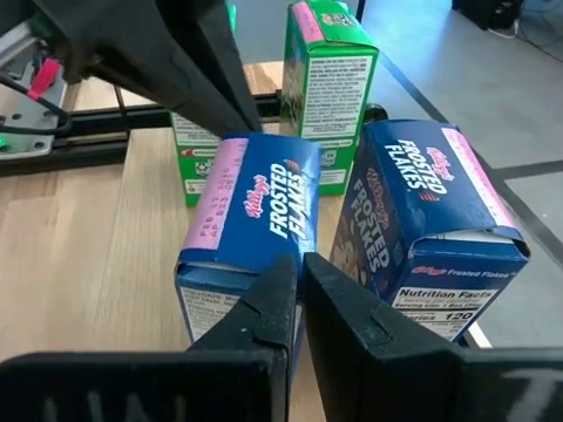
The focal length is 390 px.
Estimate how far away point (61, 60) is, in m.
0.133
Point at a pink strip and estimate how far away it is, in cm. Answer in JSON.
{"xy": [204, 233], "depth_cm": 11.8}
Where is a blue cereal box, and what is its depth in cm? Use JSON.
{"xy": [431, 247], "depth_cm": 12.2}
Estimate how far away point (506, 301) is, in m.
1.263
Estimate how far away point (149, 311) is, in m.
0.234
